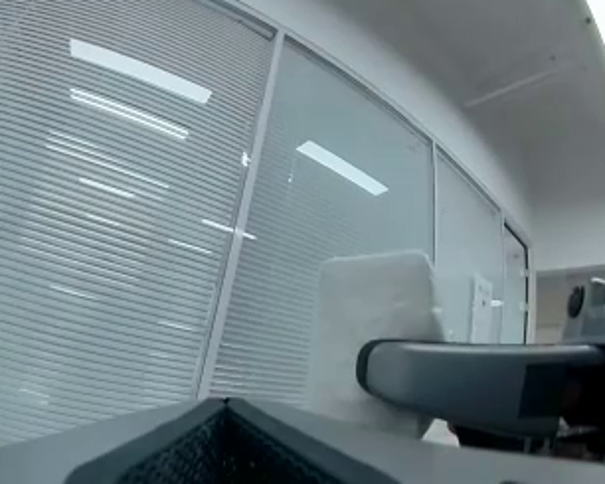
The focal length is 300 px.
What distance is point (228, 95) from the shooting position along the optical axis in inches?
36.60

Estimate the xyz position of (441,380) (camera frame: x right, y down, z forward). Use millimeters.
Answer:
(50, 46, 97)

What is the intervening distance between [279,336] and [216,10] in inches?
48.30

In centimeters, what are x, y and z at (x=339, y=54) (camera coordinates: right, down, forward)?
(20.8, -89.2, 134.5)

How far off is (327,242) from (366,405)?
0.959 metres

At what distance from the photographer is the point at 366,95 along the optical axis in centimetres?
141.0

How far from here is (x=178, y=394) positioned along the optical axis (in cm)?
68.0

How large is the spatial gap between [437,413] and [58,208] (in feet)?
2.631

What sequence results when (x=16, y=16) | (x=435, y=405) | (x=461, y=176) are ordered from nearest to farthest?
(x=435, y=405)
(x=16, y=16)
(x=461, y=176)

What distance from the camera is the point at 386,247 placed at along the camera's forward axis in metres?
1.280

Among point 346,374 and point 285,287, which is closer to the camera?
point 346,374

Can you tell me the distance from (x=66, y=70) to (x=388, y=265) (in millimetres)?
973

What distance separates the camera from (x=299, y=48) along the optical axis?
1.191m

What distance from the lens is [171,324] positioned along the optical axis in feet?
2.299

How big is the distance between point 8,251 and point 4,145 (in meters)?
0.283

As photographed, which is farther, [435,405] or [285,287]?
[285,287]

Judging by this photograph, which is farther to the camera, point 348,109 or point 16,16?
point 348,109

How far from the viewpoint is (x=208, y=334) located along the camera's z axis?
2.487 feet

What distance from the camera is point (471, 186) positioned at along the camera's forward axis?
1990 millimetres

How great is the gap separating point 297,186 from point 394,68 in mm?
1165

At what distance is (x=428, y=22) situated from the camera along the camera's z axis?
207.0 centimetres

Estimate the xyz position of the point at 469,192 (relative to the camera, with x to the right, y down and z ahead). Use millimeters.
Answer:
(1105, -325, 1944)

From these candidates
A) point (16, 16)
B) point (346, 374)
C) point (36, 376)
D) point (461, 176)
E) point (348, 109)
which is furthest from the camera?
point (461, 176)
